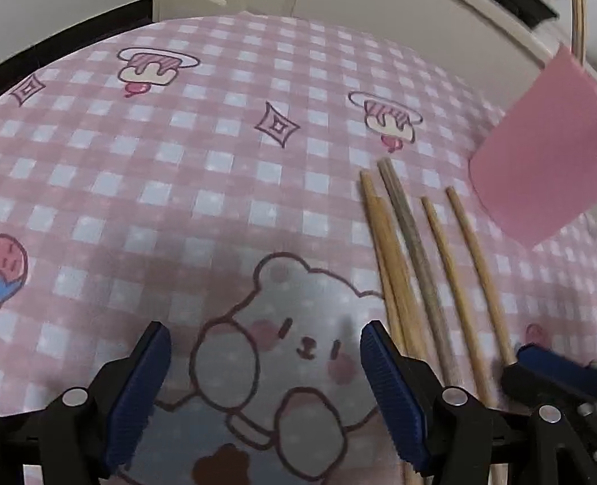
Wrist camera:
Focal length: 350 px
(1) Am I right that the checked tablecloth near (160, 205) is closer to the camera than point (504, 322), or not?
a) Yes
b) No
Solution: a
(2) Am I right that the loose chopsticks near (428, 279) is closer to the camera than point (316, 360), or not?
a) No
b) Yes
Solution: a
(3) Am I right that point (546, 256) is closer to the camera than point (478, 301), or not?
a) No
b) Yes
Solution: a
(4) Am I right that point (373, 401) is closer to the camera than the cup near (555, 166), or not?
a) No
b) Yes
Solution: b
